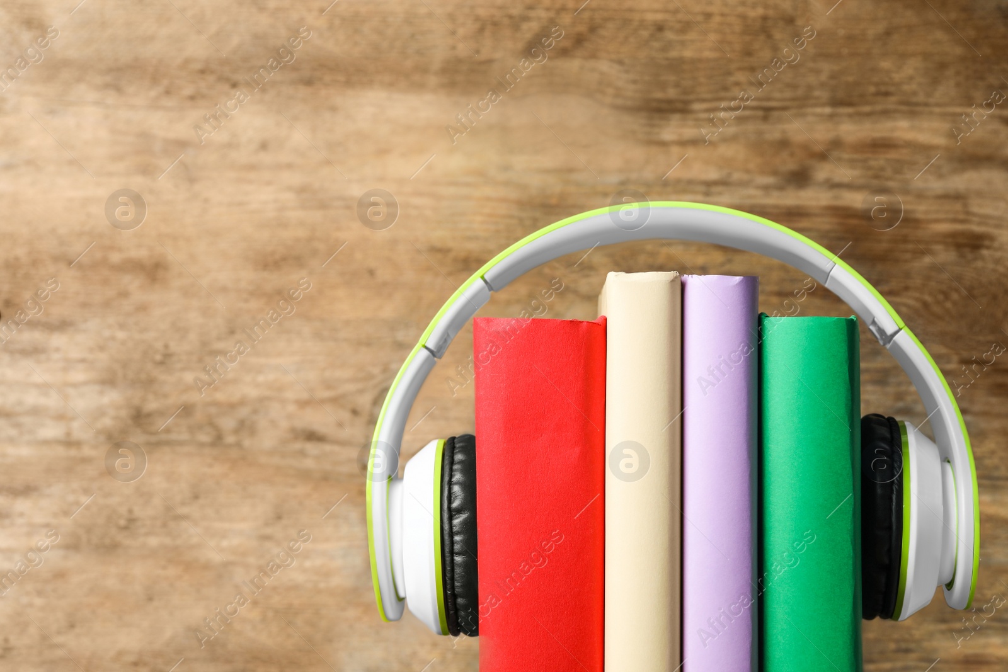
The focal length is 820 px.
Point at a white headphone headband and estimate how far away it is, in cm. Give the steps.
Location: (700, 232)
Endpoints: (412, 353), (927, 353)
Span in the image = 927 − 412 = 515 px
True span ≈ 16.3 cm
Distance = focal length × true span / span in the image = 820 × 16.3 / 515 = 26.0 cm
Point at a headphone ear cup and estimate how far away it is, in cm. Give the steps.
Location: (881, 514)
Endpoints: (879, 616), (881, 415)
Span in the image = √((881 − 879)² + (616 − 415)²) = 201 px
True span ≈ 6.1 cm
Distance = focal length × true span / span in the image = 820 × 6.1 / 201 = 24.9 cm
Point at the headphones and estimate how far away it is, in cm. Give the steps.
Location: (891, 448)
Endpoints: (372, 443), (967, 433)
Span in the image = √((967 − 372)² + (443 − 433)²) = 595 px
True span ≈ 18.6 cm
Distance = focal length × true span / span in the image = 820 × 18.6 / 595 = 25.6 cm
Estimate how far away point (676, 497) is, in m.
0.226
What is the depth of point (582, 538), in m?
0.228
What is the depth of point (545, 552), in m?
0.227
